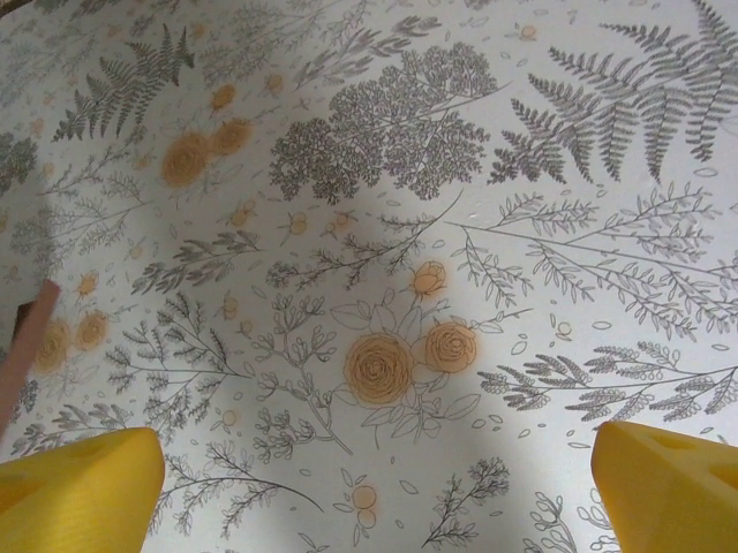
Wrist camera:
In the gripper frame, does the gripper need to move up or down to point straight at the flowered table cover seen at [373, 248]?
Down.

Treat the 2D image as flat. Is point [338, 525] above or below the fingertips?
Below.

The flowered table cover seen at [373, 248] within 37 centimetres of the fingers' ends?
Yes.

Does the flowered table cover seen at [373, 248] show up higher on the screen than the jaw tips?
Yes.

